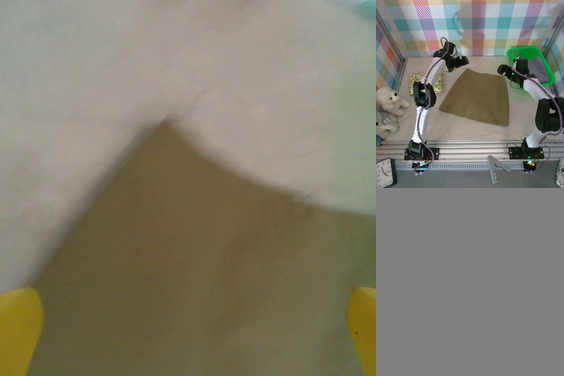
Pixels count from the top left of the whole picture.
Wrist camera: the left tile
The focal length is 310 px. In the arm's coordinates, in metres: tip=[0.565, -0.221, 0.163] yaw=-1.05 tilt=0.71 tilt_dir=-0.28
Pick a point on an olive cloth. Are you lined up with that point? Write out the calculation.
Olive cloth: at (204, 273)
Where the gripper would land if lowered vertically: (92, 246)
Offset right in the picture ≈ 0.085 m
Offset up in the picture ≈ -0.029 m
Picture right, in the arm's axes = (cos(yaw), sin(yaw)) = (cos(-1.05), sin(-1.05)) = (0.498, -0.867)
Picture up, in the arm's axes = (-sin(yaw), cos(yaw)) = (0.867, 0.498)
Move = offset right × picture right + offset up × picture up = 0.085 × (0.498, -0.867) + (-0.029) × (0.867, 0.498) = (0.017, -0.088) m
Goal = tip + move = (0.565, -0.221) + (0.017, -0.088) = (0.582, -0.309) m
Length of the move = √(0.017² + (-0.088)²) = 0.090 m
Lined up (within 0.02 m)? 0.090 ≥ 0.02, so no
